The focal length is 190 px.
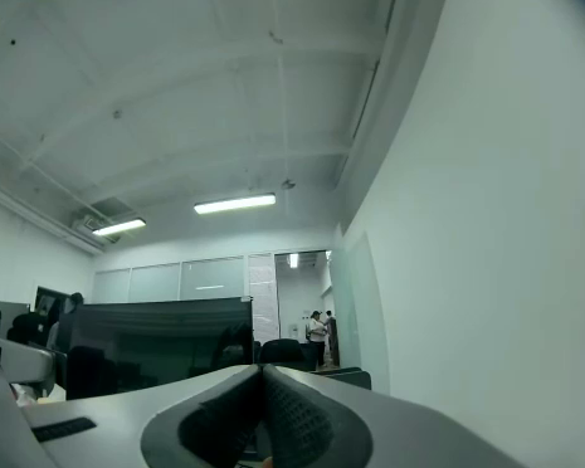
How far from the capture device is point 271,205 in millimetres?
4152

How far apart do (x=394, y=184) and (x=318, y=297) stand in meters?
2.50

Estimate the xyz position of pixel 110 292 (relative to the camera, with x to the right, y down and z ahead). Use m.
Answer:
(-4.193, 1.185, 3.058)

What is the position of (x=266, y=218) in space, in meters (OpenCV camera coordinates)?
(-0.545, -0.337, 4.003)

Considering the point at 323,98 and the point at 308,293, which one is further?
the point at 308,293

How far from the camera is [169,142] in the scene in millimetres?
2738

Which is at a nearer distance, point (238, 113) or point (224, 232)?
point (238, 113)

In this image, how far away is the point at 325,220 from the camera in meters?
4.02

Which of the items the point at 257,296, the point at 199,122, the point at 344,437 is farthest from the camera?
the point at 257,296

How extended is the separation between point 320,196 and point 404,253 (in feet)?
9.10

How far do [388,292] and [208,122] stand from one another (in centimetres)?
337.8

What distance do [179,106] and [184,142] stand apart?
0.68 metres

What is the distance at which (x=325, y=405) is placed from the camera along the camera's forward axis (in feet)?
0.23

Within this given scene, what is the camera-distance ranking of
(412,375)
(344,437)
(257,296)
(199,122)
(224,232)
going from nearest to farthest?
(344,437), (412,375), (199,122), (257,296), (224,232)

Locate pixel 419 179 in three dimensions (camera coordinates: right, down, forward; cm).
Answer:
(105.8, -48.1, 150.0)

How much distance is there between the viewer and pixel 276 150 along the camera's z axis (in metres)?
3.16

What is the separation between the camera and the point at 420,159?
144.6 cm

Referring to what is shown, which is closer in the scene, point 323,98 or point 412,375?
point 412,375

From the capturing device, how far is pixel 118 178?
114.95 inches

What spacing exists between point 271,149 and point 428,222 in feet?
8.51

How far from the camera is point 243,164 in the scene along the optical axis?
3.52 meters

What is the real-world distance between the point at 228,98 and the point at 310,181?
242.4 centimetres

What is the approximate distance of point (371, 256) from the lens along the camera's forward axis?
7.940 ft
